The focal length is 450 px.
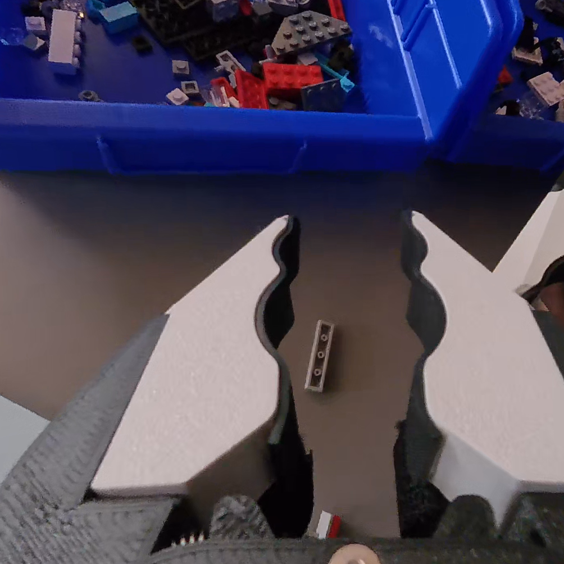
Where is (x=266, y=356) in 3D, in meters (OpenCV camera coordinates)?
(-0.002, 0.014, 0.085)

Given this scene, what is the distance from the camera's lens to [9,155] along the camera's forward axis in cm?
18.3

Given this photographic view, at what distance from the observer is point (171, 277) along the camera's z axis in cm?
21.5

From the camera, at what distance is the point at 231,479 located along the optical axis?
0.069m

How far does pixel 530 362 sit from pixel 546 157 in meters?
0.201

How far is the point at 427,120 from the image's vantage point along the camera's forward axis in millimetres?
200

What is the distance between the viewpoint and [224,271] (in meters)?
0.110

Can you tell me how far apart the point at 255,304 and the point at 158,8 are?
0.733 ft

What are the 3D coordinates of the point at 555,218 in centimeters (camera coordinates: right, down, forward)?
(9.0, -2.1, 13.5)

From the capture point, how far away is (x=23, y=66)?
0.234m

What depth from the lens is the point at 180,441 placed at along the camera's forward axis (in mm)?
73

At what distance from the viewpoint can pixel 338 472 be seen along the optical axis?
0.197 m

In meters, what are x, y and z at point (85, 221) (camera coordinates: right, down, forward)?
(-0.084, -0.028, 0.217)

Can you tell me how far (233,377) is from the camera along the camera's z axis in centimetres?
8.2
